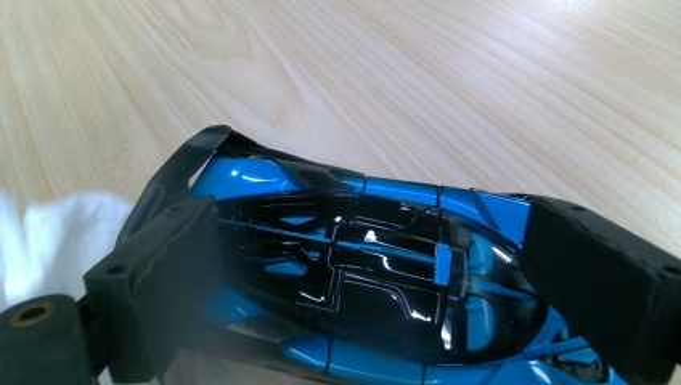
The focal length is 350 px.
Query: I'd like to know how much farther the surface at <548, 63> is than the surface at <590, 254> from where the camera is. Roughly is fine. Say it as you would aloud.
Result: Four inches.
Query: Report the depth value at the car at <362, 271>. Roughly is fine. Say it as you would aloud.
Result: Four inches.
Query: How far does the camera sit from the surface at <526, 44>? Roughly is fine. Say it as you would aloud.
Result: Seven inches.
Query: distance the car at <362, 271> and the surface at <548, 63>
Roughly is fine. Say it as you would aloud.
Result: Six inches.
